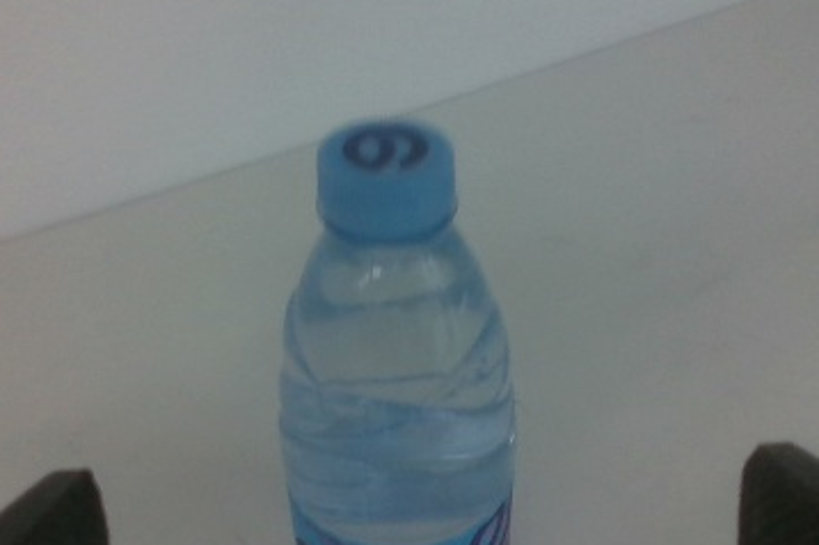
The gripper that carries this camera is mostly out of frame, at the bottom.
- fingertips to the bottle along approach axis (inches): 4.4
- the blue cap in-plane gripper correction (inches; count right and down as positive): [-0.2, -0.7]
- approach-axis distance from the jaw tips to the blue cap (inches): 4.1
